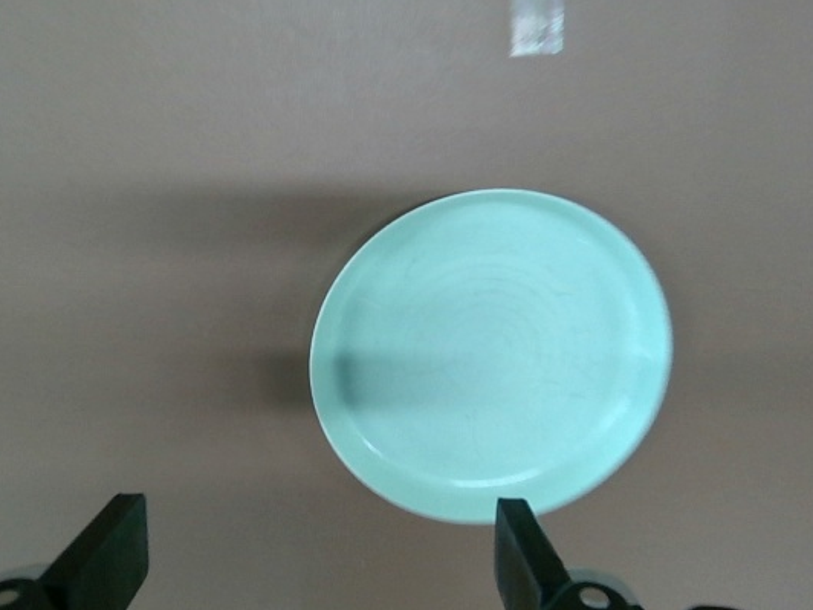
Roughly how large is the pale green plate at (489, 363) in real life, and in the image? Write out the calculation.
Physical size ≈ 18.7 cm
Opposite edges: (310, 356), (670, 356)
Size in the image = 670 − 310 = 360 px
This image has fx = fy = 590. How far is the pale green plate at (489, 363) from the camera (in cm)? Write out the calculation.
Distance from the camera = focal length × physical size / size in the image = 590 × 18.7 / 360 = 30.6 cm
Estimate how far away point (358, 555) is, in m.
0.35
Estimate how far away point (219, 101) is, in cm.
28.2
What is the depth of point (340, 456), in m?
0.32
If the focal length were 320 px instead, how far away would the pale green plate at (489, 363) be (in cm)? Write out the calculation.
Distance from the camera = focal length × physical size / size in the image = 320 × 18.7 / 360 = 16.6 cm
